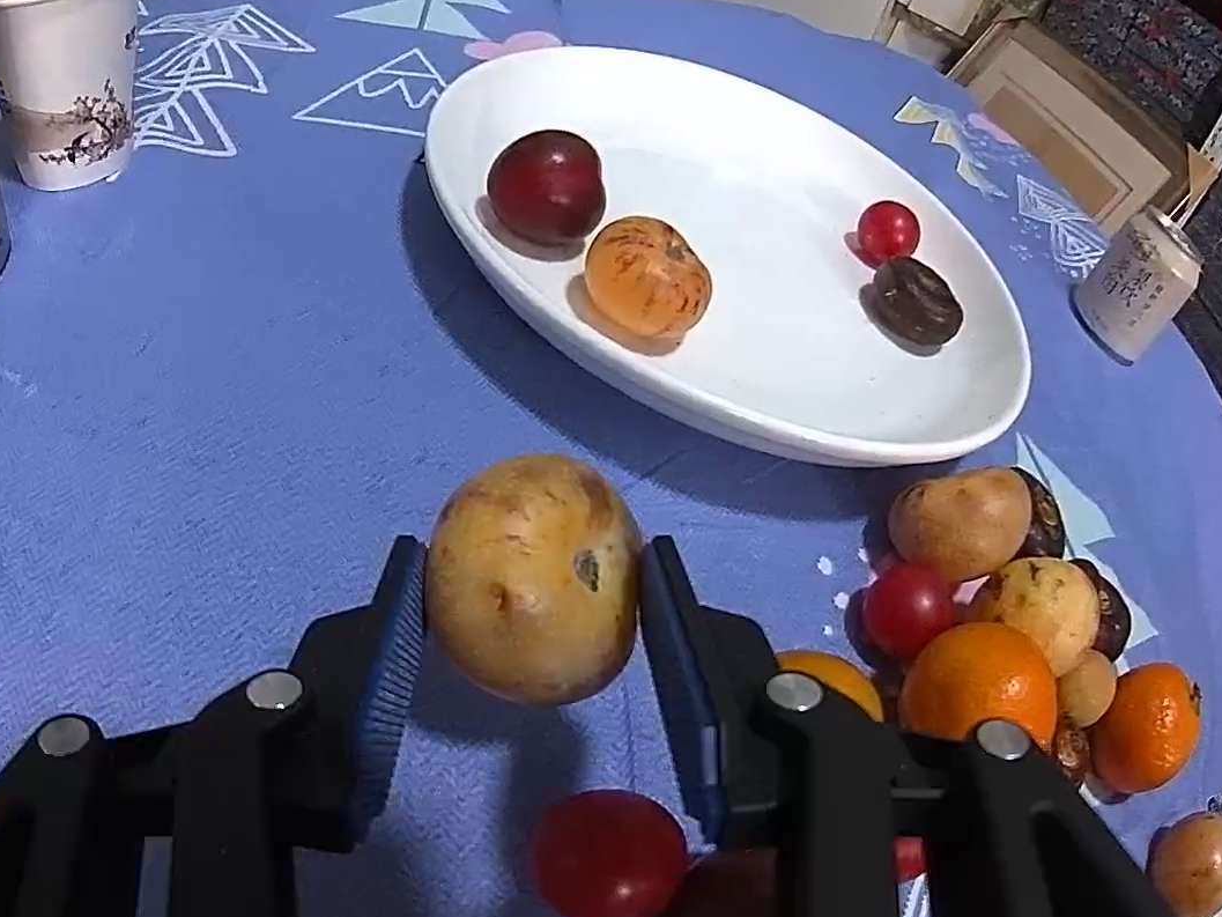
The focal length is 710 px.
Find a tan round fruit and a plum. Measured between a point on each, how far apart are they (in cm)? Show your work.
Tan round fruit: pixel (532, 579), depth: about 10.5 cm
Plum: pixel (546, 187), depth: about 22.5 cm
Difference in the image plane: about 9.3 cm
Depth difference = 22.5 - 10.5 = 12.0 cm
Straight-line distance = sqrt(difference in the image plane^2 + depth difference^2) = sqrt(9.3^2 + 12.0^2) = 15.2 cm
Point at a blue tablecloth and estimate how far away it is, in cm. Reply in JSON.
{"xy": [80, 488], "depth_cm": 15.6}
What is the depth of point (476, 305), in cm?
23.4
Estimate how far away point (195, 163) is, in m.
0.26
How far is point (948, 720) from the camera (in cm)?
13.3
